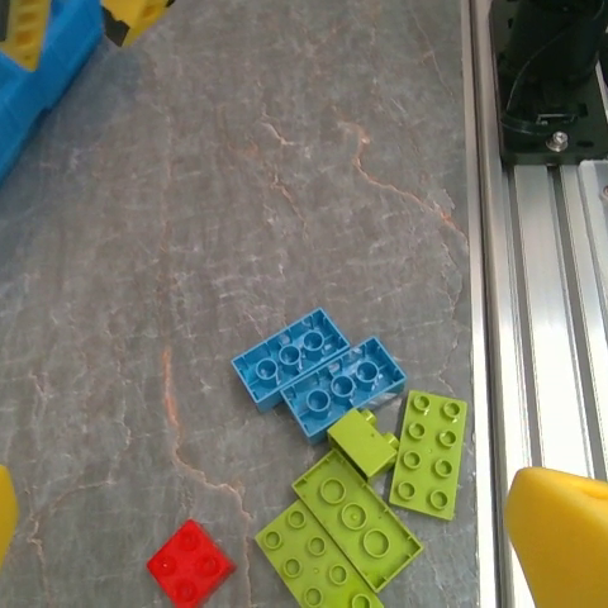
> Is it true or false that the aluminium rail at (563, 253) lies on the side of the red brick at (190, 564) opposite the right?
false
> Suppose the picture is drawn on a screen starting at its bottom row. Which shows up first, the red brick at (190, 564) or the aluminium rail at (563, 253)?
the red brick
> If a pointer moved straight across the picture from right to left, would it pass the aluminium rail at (563, 253) before the red brick at (190, 564)?
yes
